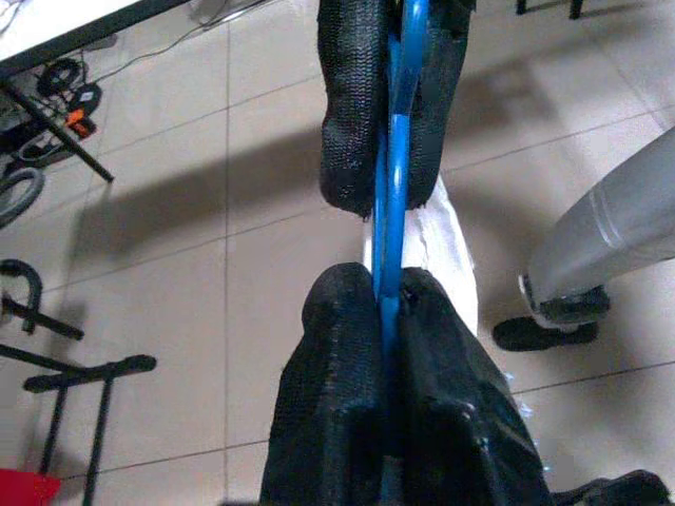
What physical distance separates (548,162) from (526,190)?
0.293ft

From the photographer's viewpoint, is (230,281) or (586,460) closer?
(586,460)

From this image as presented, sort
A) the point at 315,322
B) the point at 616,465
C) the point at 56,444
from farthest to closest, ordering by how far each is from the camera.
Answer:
the point at 56,444
the point at 616,465
the point at 315,322

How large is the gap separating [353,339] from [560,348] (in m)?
0.844

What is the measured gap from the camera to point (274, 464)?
0.061m

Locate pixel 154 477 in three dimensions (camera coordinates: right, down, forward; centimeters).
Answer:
(-39.0, 47.4, 88.7)

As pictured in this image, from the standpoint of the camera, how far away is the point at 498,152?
1037mm

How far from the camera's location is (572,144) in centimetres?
99.1

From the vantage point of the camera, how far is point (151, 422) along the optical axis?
93.8cm

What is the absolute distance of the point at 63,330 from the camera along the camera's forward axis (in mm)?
1037

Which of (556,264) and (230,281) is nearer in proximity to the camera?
(556,264)

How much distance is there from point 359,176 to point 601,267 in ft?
1.427

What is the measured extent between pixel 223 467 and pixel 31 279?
0.796 meters

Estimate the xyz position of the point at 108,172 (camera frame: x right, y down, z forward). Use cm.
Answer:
(-72.0, -24.5, 131.5)

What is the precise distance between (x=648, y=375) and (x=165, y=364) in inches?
38.68

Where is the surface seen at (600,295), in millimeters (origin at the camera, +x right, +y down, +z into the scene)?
(335, 57, 544)

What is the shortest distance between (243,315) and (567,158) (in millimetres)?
840

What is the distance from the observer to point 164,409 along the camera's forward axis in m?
0.945

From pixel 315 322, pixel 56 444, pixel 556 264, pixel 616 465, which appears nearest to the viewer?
pixel 315 322

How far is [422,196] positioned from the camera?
0.114 m

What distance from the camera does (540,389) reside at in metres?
0.783

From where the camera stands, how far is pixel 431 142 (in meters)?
0.108

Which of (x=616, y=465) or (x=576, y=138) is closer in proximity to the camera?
(x=616, y=465)
